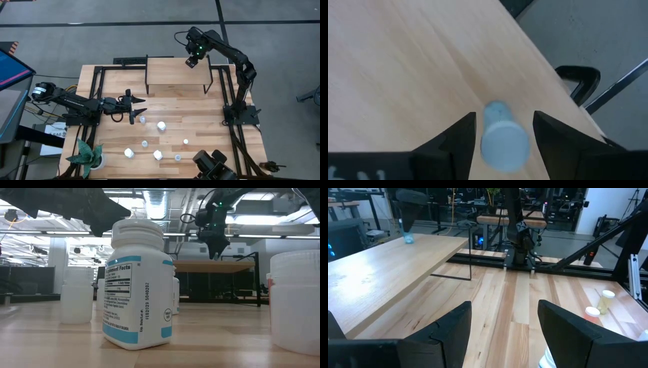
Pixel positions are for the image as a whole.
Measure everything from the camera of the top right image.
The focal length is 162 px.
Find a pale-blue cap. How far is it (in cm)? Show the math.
Pixel: (502, 140)
Edges: (482, 136), (528, 136)
Apparent size = 528 − 482 = 46 px
Actual size ≈ 2.3 cm
Distance = focal length × actual size ÷ apparent size = 162 × 2.3 ÷ 46 = 8.1 cm
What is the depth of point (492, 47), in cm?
13.0
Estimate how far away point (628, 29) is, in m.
1.01
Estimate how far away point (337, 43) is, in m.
0.12
